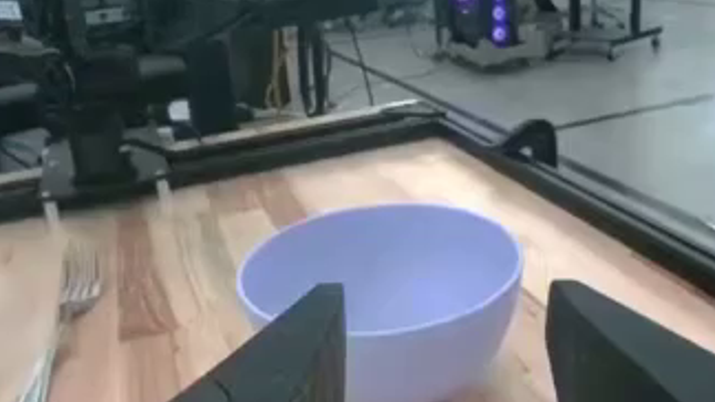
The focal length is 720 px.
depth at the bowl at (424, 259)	436 mm.
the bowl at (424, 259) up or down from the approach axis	Down.
